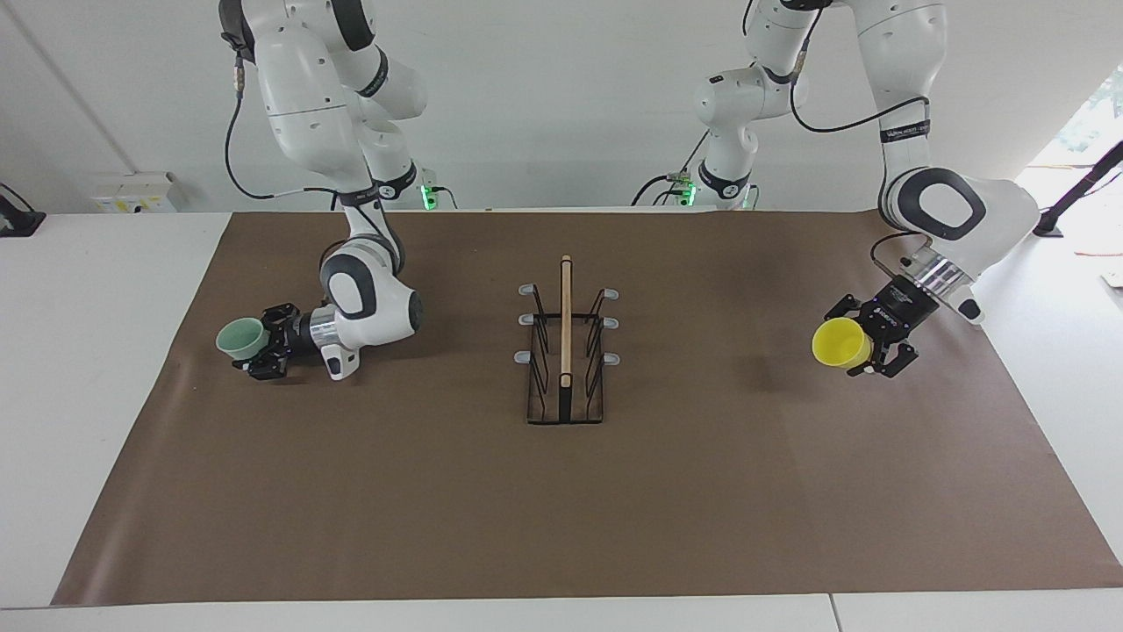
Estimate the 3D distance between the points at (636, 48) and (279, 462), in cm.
140.5
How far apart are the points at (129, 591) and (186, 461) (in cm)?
19.4
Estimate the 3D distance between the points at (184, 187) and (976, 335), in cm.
235.8
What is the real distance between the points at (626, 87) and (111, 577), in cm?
165.0
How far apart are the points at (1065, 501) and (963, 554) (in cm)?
22.2
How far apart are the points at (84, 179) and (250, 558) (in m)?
1.760
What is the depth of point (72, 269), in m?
1.116
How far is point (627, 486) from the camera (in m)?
0.882
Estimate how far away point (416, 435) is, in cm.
92.2
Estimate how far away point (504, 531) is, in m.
0.839
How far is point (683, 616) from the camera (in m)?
0.773
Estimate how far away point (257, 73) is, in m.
0.736
